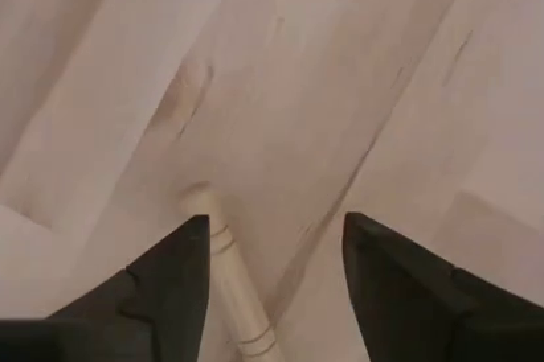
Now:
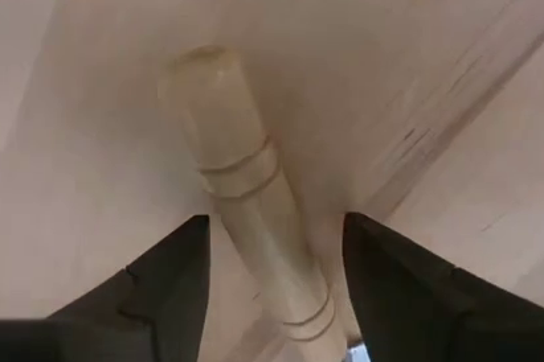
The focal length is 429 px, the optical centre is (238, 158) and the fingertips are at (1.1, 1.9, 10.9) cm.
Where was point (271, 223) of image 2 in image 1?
[237, 274]
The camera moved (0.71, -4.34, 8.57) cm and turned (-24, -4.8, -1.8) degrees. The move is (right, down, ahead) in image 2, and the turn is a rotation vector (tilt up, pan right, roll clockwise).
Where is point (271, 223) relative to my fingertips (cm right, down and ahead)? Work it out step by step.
Match in image 1: (237, 274)
Lens distortion: small
Corrected for the turn = (237, 274) rotated by (24, 4.8, 1.8) degrees = (272, 92)
Parallax in y = 92 - 223 = -131 px
Pixels from centre = 92 - 158 = -66 px
Depth = (focal length * move down - pixels from centre * move ahead) / parallax = (429 * (-4.34) - (-66) * 8.57) / (-131) = (-1861.86 - (-565.62)) / (-131) = -1296.24 / (-131) = 9.9 cm
Right of the camera = (x - centre x) * depth / focal length = (271 - 238) * 9.9 / 429 = 0.8 cm
Down from the camera = (y - centre y) * depth / focal length = (223 - 158) * 9.9 / 429 = 1.5 cm
From the fingertips = (right, down, depth) - fingertips = (0.8, 1.5, 9.9) - (1.1, 1.9, 10.9) = (-0.3, -0.4, -1.0) cm
Between the fingers? yes
